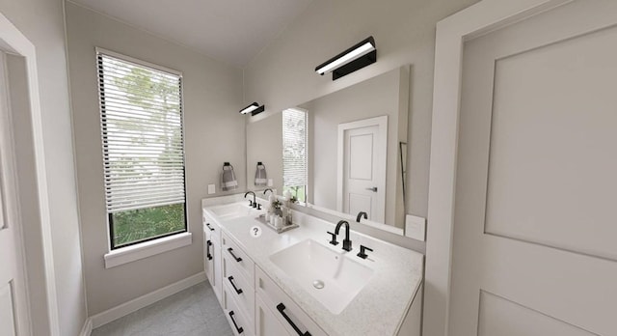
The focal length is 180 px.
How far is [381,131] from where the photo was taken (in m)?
1.09

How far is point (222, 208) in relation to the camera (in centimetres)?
229

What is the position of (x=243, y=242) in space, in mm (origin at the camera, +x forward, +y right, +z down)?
(1281, -459, 527)

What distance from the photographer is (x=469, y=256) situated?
0.86 metres

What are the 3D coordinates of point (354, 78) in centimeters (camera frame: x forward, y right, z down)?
(120, 30, -59)

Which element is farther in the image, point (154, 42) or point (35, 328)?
point (154, 42)

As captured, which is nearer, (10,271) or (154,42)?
(10,271)

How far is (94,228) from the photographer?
167cm

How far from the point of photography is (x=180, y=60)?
2049 millimetres

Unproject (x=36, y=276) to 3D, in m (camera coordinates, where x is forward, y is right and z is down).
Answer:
(0.98, -1.47, 0.58)

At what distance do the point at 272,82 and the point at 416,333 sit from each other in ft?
7.44

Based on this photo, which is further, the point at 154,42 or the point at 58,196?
the point at 154,42

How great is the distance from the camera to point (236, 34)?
73.3 inches

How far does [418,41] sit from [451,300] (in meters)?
1.33

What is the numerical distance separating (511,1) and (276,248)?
1.61 meters

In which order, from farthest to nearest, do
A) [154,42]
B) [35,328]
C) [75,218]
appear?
[154,42] > [75,218] > [35,328]

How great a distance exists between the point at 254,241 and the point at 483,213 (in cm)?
131

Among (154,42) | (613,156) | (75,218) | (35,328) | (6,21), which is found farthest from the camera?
(154,42)

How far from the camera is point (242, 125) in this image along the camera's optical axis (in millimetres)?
2531

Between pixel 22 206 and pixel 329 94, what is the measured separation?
1851 mm

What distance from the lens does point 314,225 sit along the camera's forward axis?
1511 millimetres

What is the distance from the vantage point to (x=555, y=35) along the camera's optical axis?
0.65 meters

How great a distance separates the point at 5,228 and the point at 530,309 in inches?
93.3
